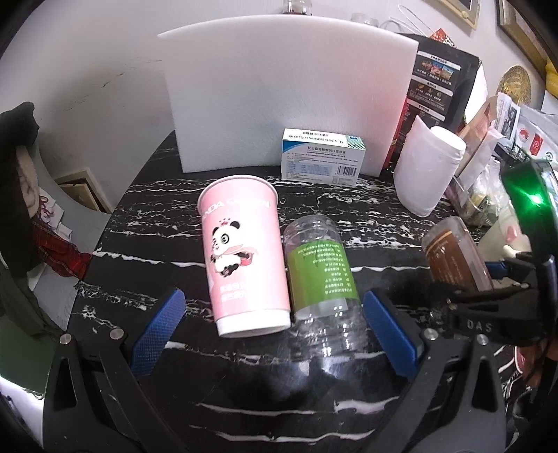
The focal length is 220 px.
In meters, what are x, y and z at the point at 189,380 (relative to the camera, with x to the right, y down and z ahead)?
(-0.080, 0.150, 0.150)

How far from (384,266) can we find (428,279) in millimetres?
68

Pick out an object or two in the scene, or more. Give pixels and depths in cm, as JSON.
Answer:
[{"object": "pink panda cup", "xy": [244, 258], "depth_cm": 16.2}, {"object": "white foam board", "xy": [289, 94], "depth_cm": 26.0}, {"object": "green label", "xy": [321, 275], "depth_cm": 16.5}, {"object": "black marble table", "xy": [244, 394], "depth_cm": 14.6}, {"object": "white cylindrical container", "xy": [427, 167], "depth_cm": 23.7}, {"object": "blue-and-white medicine box", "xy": [323, 157], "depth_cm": 29.5}]

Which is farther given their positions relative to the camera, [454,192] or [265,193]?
[454,192]

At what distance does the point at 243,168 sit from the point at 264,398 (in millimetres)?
336

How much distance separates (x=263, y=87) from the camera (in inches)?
10.00

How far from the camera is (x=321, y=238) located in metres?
0.189

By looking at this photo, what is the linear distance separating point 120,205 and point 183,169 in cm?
13.4

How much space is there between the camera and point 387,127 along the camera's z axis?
0.271 meters

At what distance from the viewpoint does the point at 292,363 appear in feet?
0.548

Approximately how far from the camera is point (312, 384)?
0.152 m

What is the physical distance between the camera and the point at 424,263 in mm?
232

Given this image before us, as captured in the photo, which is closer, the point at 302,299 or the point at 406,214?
the point at 302,299

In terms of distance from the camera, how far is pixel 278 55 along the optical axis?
215 mm

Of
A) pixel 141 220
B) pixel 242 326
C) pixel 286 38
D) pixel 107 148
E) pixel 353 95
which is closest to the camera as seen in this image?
pixel 242 326

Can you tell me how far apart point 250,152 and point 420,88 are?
0.335 m

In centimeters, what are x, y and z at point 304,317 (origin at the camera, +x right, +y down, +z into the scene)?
(2.3, 7.4, 15.5)

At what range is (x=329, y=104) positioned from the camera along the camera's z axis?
0.867ft
